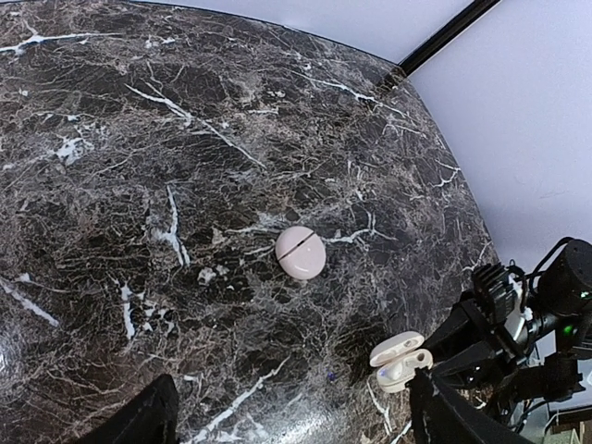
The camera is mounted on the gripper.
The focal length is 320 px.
Which is closest to the camera between the surface at (428, 163) and the surface at (22, 269)?
Answer: Closer: the surface at (22, 269)
The surface at (54, 406) nearer to the lens than the surface at (189, 425)? (yes/no)
Answer: Yes
What's the distance from my viewpoint to the surface at (462, 238)?
Answer: I'd estimate 20 in.
The surface at (302, 343): less than 14 in from camera? (yes/no)
Answer: Yes
Is the camera more than 10 in away from the surface at (170, 314)? (yes/no)
Answer: No
What distance is there between the surface at (462, 238) and the surface at (54, 406)?
Answer: Best guess: 24 in.
